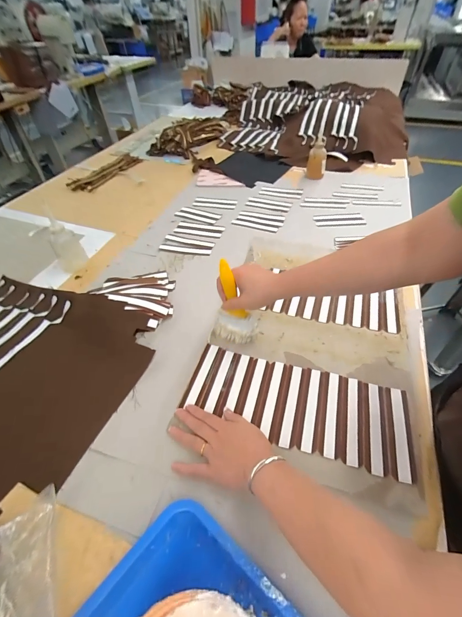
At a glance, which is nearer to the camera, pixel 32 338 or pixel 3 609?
pixel 3 609

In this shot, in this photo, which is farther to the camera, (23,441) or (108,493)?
(23,441)

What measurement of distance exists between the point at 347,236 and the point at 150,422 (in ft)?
2.188

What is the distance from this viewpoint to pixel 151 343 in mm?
549

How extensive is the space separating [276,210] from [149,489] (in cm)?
79.0

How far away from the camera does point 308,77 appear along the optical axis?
1708 mm

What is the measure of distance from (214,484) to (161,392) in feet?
0.556

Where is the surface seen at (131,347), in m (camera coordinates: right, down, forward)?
(-0.195, 0.077, 0.561)

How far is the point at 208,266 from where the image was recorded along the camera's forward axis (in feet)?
2.377

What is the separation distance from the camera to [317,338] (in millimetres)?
553

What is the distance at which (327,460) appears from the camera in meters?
0.408

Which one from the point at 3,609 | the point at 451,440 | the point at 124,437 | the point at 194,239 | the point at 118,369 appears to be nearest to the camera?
the point at 3,609

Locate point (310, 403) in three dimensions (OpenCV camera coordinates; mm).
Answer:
(131, 157, 473)

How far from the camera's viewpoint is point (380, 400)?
466 millimetres

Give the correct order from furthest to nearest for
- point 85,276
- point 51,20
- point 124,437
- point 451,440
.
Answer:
point 51,20 → point 85,276 → point 124,437 → point 451,440

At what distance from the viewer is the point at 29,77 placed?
1.959m

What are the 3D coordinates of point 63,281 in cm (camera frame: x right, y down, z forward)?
(-40.4, -6.4, 68.9)

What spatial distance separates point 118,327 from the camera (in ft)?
1.856

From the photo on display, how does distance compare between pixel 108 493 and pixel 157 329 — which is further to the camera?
pixel 157 329

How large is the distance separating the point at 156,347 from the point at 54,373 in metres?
0.190

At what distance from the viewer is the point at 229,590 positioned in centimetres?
32.2

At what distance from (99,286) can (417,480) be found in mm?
685

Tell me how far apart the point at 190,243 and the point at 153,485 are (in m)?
0.579
